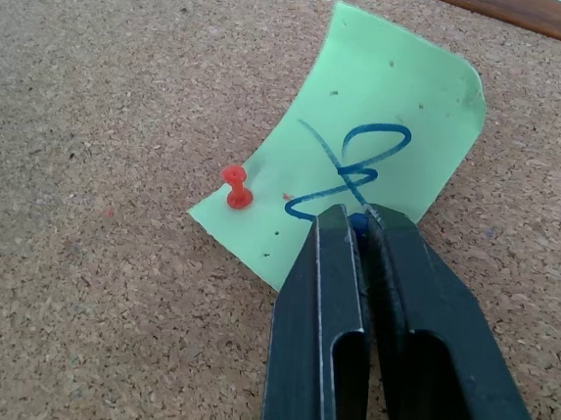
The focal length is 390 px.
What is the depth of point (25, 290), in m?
0.102
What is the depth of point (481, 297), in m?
0.095
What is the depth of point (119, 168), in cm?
12.1
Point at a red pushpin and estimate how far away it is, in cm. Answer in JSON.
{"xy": [240, 197], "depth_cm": 10.9}
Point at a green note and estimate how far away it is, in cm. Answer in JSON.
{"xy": [386, 114], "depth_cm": 12.5}
